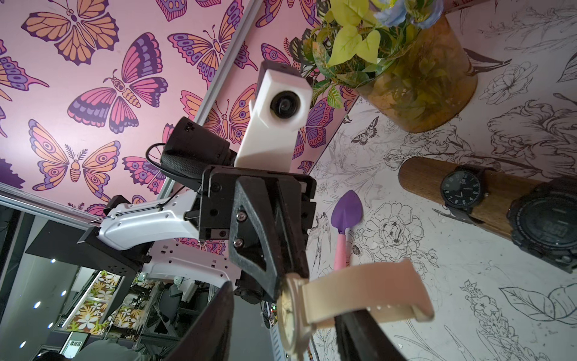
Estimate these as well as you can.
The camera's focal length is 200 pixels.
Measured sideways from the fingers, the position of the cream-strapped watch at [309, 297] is 0.01 meters right.
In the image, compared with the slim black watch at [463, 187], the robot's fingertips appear lower.
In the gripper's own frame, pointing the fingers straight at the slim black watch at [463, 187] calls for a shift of 0.20 meters right and 0.02 meters down.
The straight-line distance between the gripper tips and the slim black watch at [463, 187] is 0.24 meters.
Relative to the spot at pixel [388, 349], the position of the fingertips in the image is higher.
